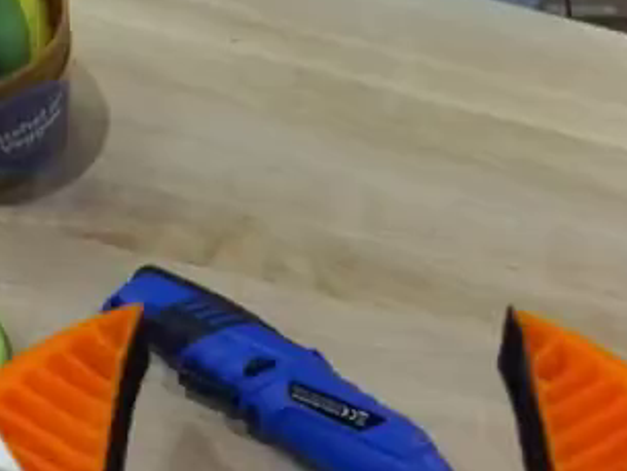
(1) Distance between point column 54, row 161 and point column 165, row 120 please
1) 12 inches 2) 7 inches 3) 5 inches 4) 3 inches
Solution: 4
(2) distance camera point column 603, row 328
1) 20 inches 2) 34 inches
Solution: 1
(3) Estimate the distance that separates point column 227, row 46 and point column 603, row 328.
1) 6 inches 2) 9 inches 3) 13 inches
Solution: 3
(4) What's the distance from my viewpoint to point column 551, row 299?
1) 20 inches 2) 14 inches
Solution: 1
